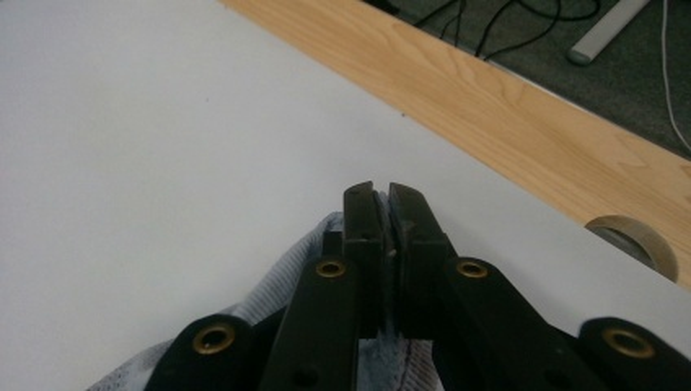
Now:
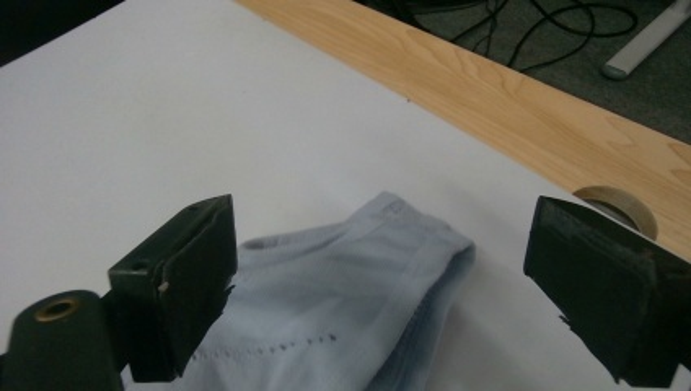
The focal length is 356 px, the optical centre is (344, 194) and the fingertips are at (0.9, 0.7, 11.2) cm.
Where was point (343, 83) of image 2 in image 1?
[324, 91]
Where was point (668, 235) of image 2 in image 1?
[689, 273]
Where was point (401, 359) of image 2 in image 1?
out of view
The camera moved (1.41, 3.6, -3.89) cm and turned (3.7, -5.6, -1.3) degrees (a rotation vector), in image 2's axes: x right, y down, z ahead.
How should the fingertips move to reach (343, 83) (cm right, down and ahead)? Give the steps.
Same point in image 1: (324, 91)
Lens distortion: small
Corrected for the turn = (324, 91) rotated by (-3.7, 5.6, 1.3) degrees = (361, 116)
Disparity in y = 116 - 83 = 33 px
Pixels from centre = 116 - 194 = -78 px
Depth = (focal length × move down - pixels from centre × move ahead) / disparity = (356 × 3.6 - (-78) × (-3.89)) / 33 = (1281.6 - 303.42) / 33 = 978.18 / 33 = 29.6 cm
Right of the camera = (x - centre x) × depth / focal length = (343 - 344) × 29.6 / 356 = -0.1 cm
Down from the camera = (y - centre y) × depth / focal length = (83 - 194) × 29.6 / 356 = -9.2 cm
From the fingertips = (right, down, depth) - fingertips = (-0.1, -9.2, 29.6) - (0.9, 0.7, 11.2) = (-1.0, -9.9, 18.4) cm
Between the fingers? no
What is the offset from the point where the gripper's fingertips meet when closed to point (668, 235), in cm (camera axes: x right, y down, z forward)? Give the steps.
Same point in image 1: (689, 273)
Lens distortion: small
Corrected for the turn = (689, 273) rotated by (-3.7, 5.6, 1.3) degrees = (769, 317)
Disparity in x = 769 - 668 = 101 px
Pixels from centre = 769 - 344 = 425 px
Depth = (focal length × move right - pixels from centre × move ahead) / disparity = (356 × 1.41 - 425 × (-3.89)) / 101 = (501.96 - (-1653.25)) / 101 = 2155.21 / 101 = 21.3 cm
Right of the camera ≈ 19.6 cm
Down from the camera ≈ 2.5 cm
From the fingertips = (right, down, depth) - fingertips = (19.6, 2.5, 21.3) - (0.9, 0.7, 11.2) = (18.7, 1.8, 10.1) cm
Between the fingers? no
